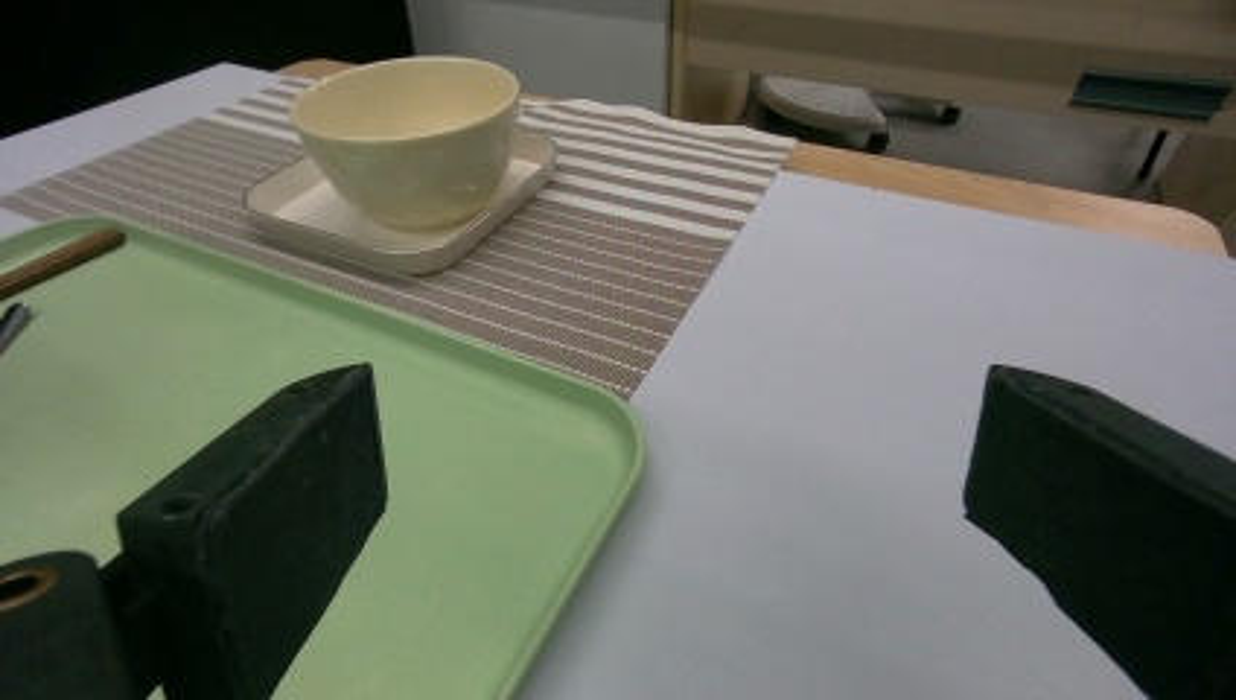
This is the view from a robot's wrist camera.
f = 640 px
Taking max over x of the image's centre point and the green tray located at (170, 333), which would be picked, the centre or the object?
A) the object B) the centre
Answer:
B)
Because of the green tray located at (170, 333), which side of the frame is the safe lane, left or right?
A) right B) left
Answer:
A)
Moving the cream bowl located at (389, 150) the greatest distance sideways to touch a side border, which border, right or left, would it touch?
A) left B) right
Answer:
B)
